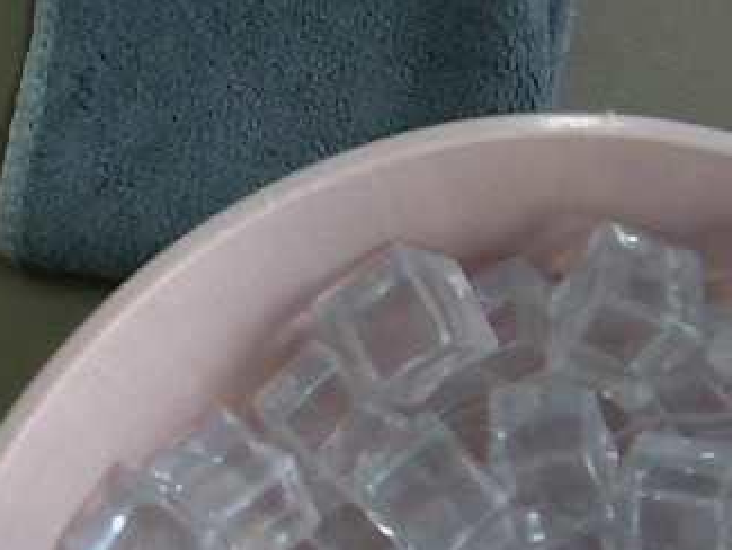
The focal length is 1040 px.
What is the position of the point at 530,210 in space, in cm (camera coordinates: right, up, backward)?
(2.9, 1.1, -18.5)

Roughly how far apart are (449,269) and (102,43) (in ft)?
0.340

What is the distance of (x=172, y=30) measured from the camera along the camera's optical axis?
0.242 metres

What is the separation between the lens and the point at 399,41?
251mm

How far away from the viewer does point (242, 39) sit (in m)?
0.244

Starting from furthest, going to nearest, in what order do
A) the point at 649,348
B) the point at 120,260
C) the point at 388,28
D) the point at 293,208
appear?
the point at 388,28 > the point at 120,260 > the point at 649,348 > the point at 293,208

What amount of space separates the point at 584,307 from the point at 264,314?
0.056 metres

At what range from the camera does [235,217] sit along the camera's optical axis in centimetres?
15.6

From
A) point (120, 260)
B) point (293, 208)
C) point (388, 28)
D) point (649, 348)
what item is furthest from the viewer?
point (388, 28)

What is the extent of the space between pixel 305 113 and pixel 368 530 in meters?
0.101

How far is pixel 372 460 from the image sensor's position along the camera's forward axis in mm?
192

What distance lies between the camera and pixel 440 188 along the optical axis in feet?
0.568

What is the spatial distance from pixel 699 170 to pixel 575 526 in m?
0.067

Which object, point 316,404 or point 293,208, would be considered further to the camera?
point 316,404

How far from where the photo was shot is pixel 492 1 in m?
0.250

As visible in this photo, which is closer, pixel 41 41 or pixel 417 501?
pixel 417 501

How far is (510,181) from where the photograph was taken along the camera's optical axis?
0.174m

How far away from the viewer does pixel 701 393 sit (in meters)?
0.185

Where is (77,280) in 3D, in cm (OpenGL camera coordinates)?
(-6.7, -0.1, -23.9)

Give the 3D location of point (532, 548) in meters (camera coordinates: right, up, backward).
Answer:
(0.030, -0.049, -0.190)

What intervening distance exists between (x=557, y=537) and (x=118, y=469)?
8.0 cm

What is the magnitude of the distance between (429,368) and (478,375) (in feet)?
0.038

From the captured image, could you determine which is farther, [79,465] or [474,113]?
[474,113]
